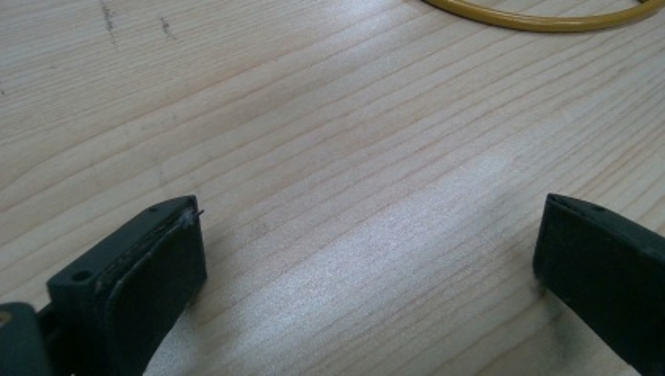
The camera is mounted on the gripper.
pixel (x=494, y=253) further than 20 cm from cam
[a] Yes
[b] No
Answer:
b
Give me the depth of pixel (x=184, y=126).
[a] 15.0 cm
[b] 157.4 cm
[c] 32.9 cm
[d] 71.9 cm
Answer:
a
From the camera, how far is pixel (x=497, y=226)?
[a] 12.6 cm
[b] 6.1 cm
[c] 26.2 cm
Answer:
a
